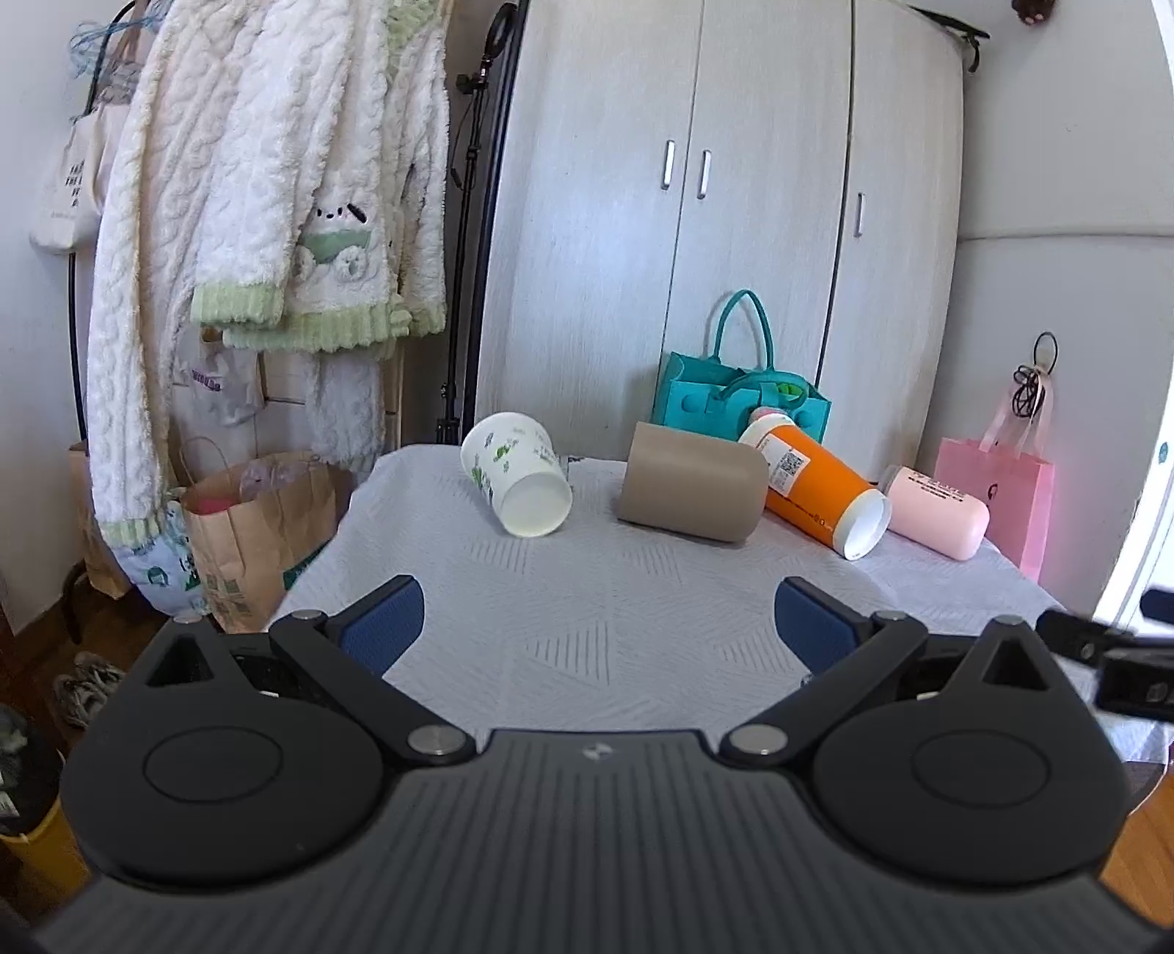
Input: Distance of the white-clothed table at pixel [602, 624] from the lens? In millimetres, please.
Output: Roughly 287 mm.
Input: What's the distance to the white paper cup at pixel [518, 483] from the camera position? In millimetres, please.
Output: About 352 mm from the camera.
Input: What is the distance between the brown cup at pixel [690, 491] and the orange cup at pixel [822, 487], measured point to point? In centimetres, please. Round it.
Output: Roughly 12 cm.
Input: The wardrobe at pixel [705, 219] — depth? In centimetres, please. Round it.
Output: 95 cm or so.
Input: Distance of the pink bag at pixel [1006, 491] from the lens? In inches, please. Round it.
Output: Close to 31 in.
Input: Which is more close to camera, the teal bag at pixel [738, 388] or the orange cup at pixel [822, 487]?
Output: The orange cup is nearer the lens.
